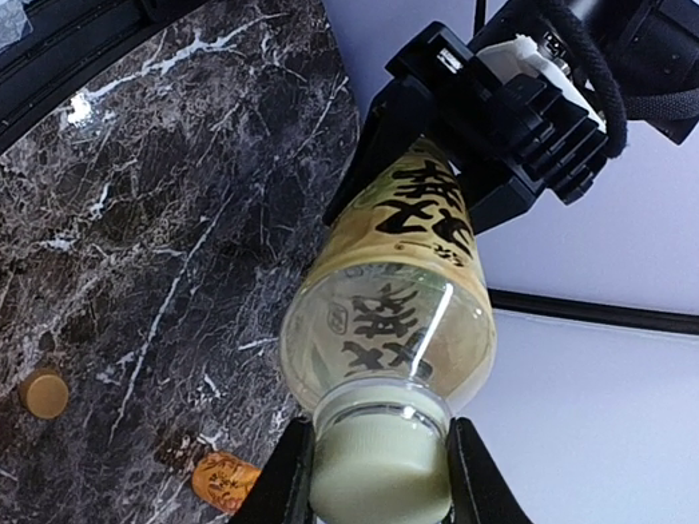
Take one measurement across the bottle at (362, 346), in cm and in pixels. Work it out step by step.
True span ≈ 5.7 cm
Edge pixels: (282, 363), (491, 319)
Apparent span = sqrt((491 - 282)^2 + (363 - 319)^2) = 214 px
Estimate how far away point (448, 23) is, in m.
0.562
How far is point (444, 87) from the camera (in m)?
0.194
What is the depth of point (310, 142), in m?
0.567
